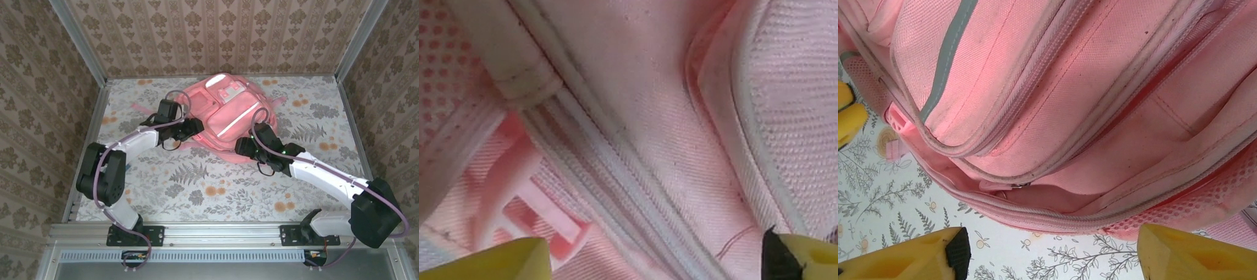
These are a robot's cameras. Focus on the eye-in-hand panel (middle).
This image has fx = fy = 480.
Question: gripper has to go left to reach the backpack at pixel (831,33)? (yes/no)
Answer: no

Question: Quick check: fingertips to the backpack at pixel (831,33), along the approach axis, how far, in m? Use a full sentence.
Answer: The remaining forward travel before the fingers are even with the backpack at pixel (831,33) is 0.059 m.

